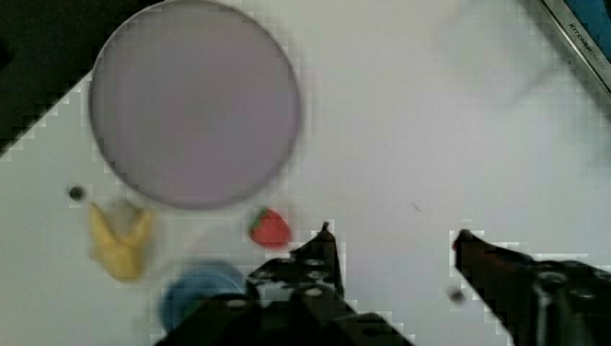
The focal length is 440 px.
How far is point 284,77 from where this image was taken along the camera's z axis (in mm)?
532

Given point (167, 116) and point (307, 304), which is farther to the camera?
point (167, 116)

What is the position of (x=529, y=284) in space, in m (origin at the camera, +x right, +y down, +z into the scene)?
(0.061, 0.033, 0.126)

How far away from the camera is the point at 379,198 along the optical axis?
1.759 ft

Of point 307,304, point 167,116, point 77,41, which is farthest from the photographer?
point 77,41

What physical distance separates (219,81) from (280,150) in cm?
10.8

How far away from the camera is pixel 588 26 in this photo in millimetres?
540

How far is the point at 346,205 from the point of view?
535 millimetres

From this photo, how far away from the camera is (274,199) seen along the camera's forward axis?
0.534 m

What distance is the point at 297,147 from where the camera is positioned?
0.538 meters

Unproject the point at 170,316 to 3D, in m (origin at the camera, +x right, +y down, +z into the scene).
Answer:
(-0.163, 0.170, 0.511)

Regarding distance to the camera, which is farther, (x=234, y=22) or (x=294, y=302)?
(x=234, y=22)

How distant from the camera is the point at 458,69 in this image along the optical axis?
54.7cm

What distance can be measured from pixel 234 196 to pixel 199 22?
0.207 metres

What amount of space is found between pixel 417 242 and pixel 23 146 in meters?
0.482

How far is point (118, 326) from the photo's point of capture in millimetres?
526

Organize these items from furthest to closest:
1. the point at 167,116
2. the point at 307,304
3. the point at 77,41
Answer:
the point at 77,41
the point at 167,116
the point at 307,304

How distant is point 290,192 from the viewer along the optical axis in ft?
1.754

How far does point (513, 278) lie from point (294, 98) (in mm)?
423

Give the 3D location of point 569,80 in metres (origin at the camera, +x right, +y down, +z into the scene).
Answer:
(0.314, -0.107, 0.547)

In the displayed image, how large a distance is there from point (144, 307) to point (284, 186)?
218mm

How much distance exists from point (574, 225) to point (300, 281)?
52.6 centimetres

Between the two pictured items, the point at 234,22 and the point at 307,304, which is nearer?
the point at 307,304
